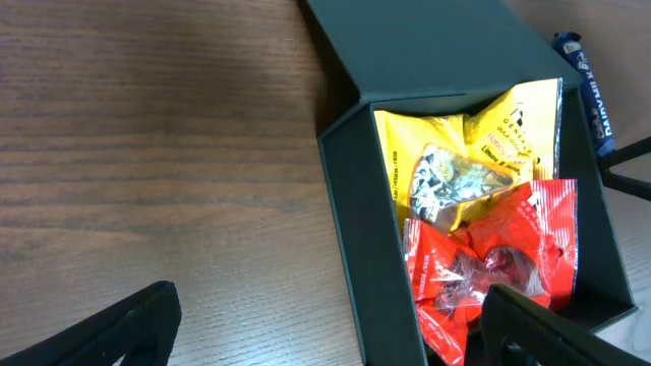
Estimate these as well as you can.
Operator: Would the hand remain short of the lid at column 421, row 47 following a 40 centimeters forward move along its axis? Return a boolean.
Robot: False
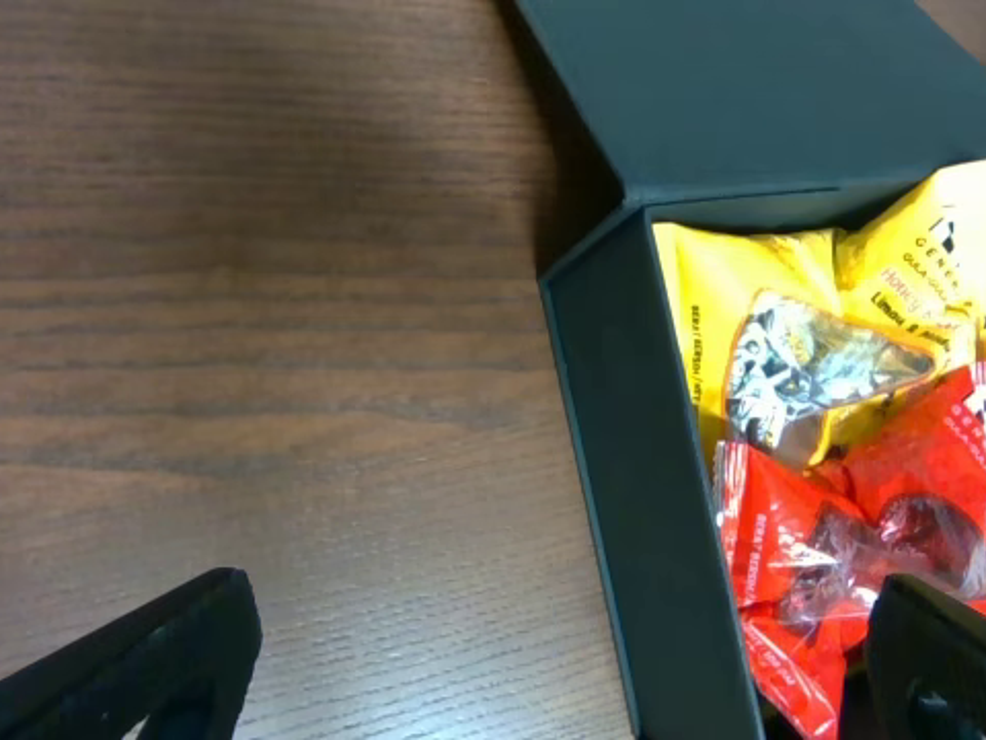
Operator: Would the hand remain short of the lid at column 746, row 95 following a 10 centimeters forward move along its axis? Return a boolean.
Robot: True
